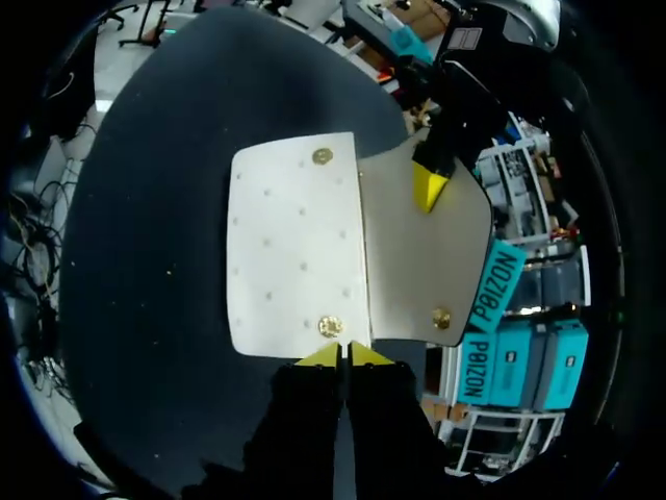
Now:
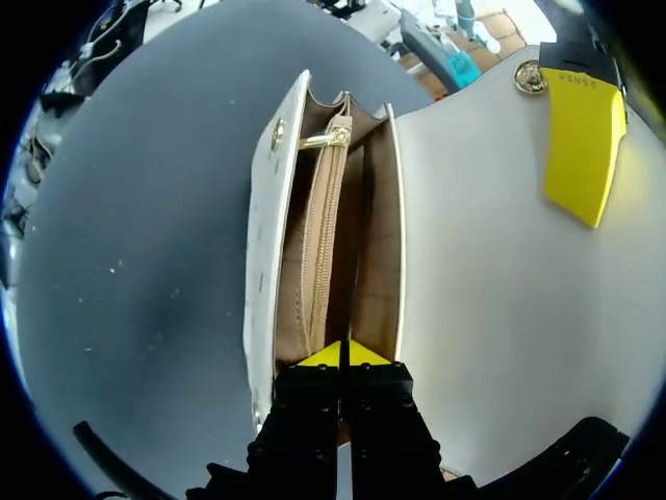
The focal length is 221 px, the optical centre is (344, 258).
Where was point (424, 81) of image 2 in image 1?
[366, 56]
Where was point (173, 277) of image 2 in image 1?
[217, 265]
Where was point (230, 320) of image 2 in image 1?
hidden
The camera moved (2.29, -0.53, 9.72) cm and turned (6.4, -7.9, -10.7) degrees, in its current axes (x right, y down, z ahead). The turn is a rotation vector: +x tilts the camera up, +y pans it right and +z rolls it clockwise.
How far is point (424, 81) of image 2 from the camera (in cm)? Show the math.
Match in image 1: (366, 56)
Lens distortion: too large to triangulate
Depth: about 210.3 cm
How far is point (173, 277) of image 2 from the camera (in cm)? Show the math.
Match in image 1: (217, 265)
Lens distortion: too large to triangulate
Depth: about 13.3 cm
